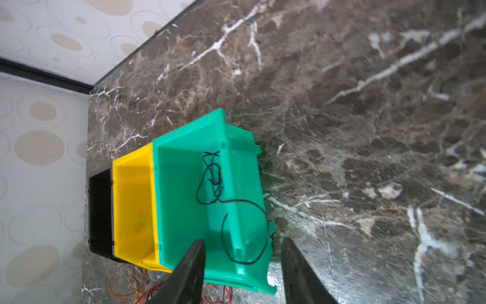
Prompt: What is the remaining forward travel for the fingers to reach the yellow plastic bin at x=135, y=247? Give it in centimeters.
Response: 12.1 cm

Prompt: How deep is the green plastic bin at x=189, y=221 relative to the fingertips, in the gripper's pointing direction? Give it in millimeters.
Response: 105 mm

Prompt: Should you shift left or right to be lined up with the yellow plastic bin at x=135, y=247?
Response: Left

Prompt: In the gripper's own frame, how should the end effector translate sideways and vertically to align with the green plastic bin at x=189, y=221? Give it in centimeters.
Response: 7.0 cm left; 9.7 cm down

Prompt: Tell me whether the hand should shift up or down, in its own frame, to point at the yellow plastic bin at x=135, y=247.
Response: Down

